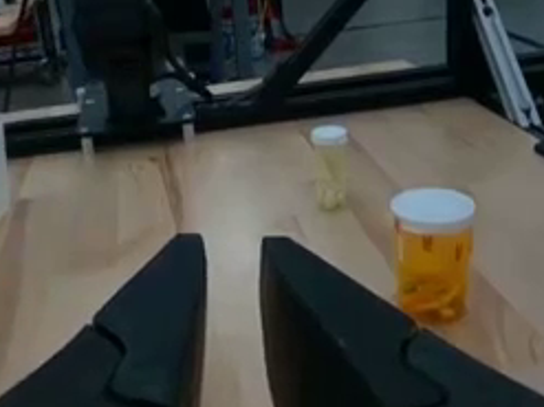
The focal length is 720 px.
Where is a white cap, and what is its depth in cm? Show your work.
Location: (434, 212)
Edge pixels: (393, 212), (474, 212)
Size in pixels = 474 − 393 = 81 px
True size ≈ 4.3 cm
Distance = focal length × true size ÷ size in pixels = 720 × 4.3 ÷ 81 = 38.2 cm
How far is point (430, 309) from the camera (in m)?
0.406
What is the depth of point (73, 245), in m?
0.553
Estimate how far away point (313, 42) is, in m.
0.761
